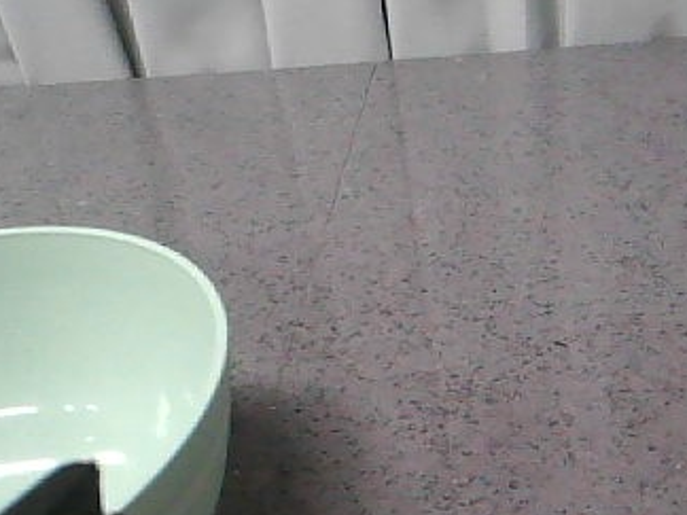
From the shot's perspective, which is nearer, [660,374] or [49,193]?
[660,374]

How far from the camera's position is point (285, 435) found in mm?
429

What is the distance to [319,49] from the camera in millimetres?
771

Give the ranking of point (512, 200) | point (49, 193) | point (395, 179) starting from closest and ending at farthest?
point (512, 200)
point (395, 179)
point (49, 193)

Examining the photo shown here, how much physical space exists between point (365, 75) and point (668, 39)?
21.9cm

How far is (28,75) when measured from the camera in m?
0.813

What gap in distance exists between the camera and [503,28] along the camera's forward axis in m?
0.744

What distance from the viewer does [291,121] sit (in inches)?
27.50

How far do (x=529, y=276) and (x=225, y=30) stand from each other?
0.374 m

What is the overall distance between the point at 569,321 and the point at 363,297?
10.1cm

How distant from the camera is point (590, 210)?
0.545 metres

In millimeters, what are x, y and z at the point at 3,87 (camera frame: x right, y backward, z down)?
(-260, -828, -131)

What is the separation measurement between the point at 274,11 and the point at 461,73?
143 mm

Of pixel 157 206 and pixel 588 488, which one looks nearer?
pixel 588 488

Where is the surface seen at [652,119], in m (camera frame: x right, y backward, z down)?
(0.188, -0.625, -0.084)

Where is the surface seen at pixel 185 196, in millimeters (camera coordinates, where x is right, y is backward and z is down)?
(-93, -628, -37)

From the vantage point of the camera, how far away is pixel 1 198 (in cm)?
66.1

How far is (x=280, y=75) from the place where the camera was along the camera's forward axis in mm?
778

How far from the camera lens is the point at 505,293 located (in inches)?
19.31

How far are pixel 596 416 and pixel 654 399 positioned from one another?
25mm

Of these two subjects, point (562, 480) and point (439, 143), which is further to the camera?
point (439, 143)

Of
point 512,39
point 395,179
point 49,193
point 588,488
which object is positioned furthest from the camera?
point 512,39

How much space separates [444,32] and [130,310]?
1.407 feet
